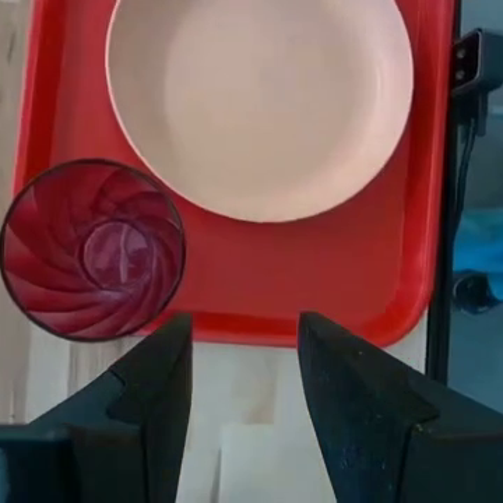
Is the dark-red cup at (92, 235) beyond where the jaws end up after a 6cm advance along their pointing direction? yes
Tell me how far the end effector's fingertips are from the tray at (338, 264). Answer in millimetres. 315mm
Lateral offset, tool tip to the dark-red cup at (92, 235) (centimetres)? 7.3cm to the left
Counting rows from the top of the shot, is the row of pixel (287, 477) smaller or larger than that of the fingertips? larger
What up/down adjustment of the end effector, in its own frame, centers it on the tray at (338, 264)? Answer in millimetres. 91mm down
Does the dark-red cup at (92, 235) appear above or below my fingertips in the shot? above
